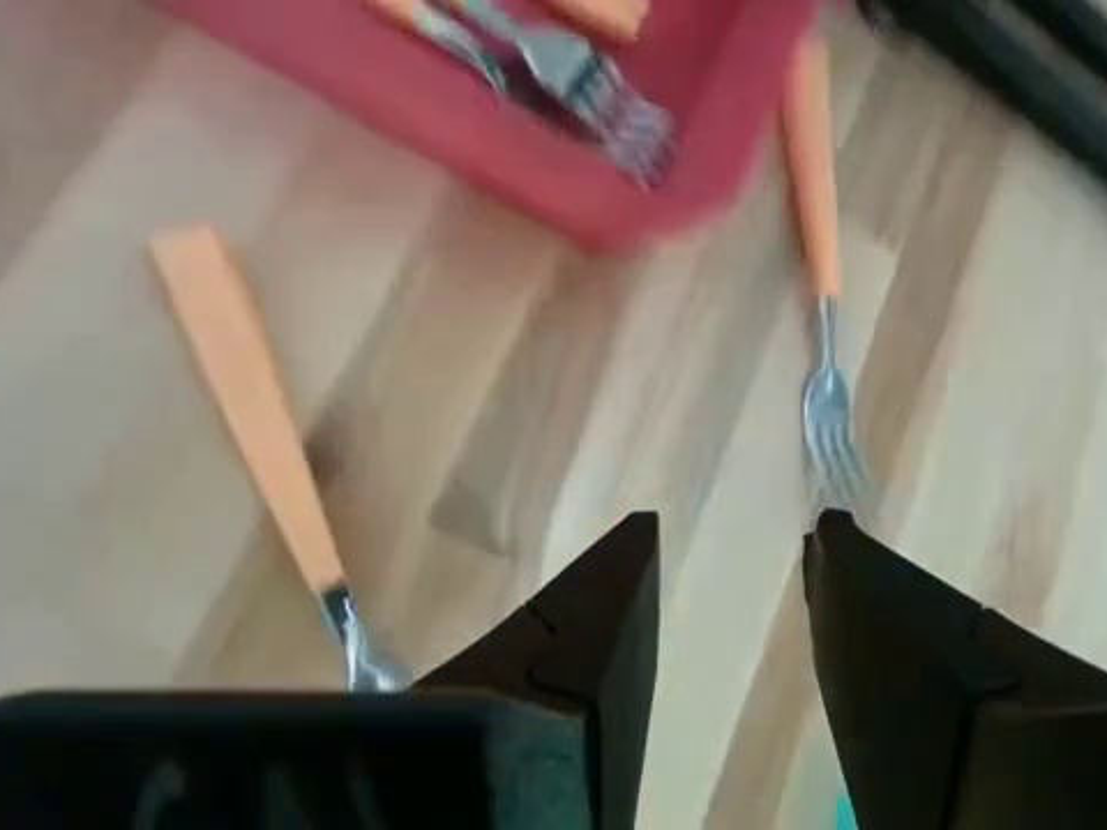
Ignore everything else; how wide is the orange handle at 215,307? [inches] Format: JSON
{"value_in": 0.6}

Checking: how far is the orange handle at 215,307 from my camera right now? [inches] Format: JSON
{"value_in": 8.5}

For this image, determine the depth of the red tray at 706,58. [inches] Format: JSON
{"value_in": 11.7}

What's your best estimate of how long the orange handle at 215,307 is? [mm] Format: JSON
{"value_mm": 112}

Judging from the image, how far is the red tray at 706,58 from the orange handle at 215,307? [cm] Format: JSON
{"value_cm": 20.3}

